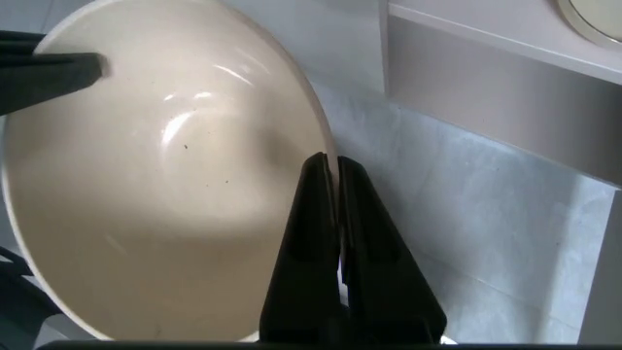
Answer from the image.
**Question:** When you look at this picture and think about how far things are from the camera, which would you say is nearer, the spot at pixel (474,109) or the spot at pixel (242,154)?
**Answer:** The spot at pixel (242,154).

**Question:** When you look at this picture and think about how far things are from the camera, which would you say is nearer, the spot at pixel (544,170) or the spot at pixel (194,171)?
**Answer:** The spot at pixel (194,171).

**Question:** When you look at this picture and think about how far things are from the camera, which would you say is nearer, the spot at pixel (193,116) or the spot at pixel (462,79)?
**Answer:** The spot at pixel (193,116).

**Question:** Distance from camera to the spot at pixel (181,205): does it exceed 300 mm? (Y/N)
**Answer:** N.

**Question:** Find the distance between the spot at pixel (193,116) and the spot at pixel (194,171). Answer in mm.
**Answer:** 30 mm.

